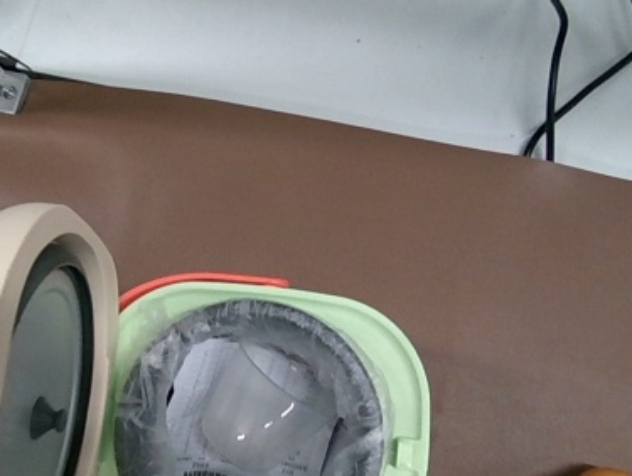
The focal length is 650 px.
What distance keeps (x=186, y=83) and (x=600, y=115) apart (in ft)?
1.168

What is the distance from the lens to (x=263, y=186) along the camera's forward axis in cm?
55.1

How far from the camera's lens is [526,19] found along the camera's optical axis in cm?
58.8

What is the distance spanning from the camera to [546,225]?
535mm

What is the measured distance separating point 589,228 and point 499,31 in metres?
0.189

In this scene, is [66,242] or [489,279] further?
[489,279]

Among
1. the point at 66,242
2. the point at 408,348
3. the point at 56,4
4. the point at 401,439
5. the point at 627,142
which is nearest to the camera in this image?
the point at 66,242

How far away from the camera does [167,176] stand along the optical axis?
55.7 cm

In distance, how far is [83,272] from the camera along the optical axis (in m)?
0.292

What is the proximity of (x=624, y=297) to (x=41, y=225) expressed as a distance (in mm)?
449

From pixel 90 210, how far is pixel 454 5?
36.4cm

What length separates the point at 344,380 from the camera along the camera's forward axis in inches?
12.95

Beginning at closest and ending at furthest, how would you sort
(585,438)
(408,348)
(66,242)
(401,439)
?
(66,242)
(401,439)
(408,348)
(585,438)

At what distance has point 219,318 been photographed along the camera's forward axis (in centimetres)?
33.8

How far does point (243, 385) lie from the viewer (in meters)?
0.329

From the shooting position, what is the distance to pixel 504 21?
588 mm

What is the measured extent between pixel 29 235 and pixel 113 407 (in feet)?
0.461

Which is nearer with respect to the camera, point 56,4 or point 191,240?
point 191,240

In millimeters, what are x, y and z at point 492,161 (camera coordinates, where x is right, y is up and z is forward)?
(145, 62, 549)

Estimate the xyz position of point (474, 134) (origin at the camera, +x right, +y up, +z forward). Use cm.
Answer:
(13.3, 8.7, 56.5)

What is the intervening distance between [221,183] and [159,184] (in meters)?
0.054

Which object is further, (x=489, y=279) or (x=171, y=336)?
(x=489, y=279)

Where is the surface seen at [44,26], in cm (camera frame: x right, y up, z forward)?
(-25.2, 19.6, 60.4)
